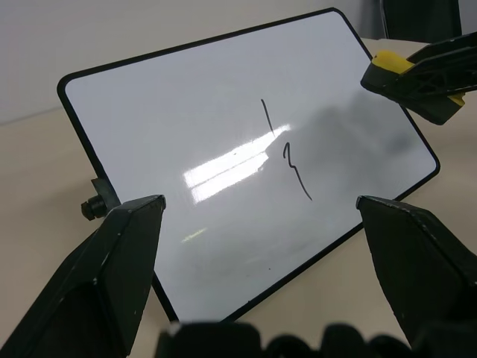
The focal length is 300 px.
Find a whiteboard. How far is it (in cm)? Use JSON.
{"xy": [252, 126], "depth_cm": 24.0}
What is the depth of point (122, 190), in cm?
19.1
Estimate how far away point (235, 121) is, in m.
0.236
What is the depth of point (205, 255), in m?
0.201
